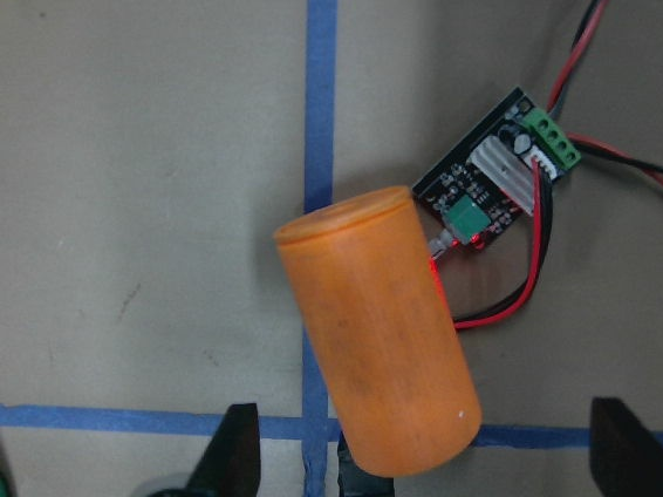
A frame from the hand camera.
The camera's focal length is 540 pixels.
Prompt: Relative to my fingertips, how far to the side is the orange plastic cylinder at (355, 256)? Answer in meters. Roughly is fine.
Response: 0.02m to the left

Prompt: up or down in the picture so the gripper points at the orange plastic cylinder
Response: Up

